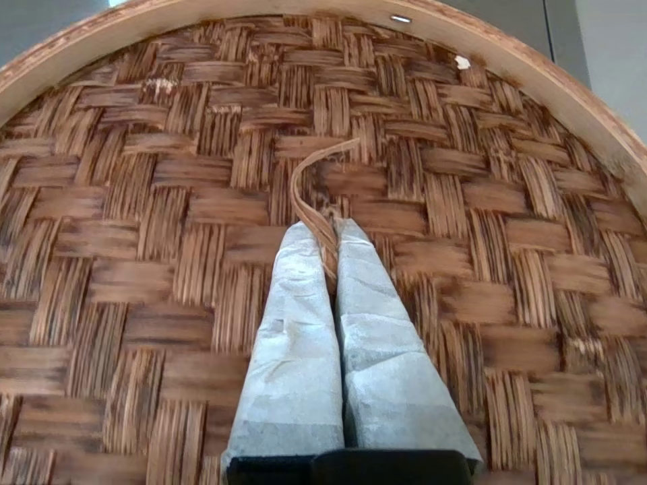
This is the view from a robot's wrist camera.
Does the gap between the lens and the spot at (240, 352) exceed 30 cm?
no
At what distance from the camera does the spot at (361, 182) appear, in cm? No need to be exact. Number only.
17
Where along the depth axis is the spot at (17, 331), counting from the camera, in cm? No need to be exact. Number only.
13
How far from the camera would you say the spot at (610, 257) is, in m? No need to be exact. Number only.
0.16
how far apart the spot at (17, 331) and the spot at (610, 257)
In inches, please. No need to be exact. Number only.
8
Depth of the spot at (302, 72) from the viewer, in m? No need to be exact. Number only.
0.18
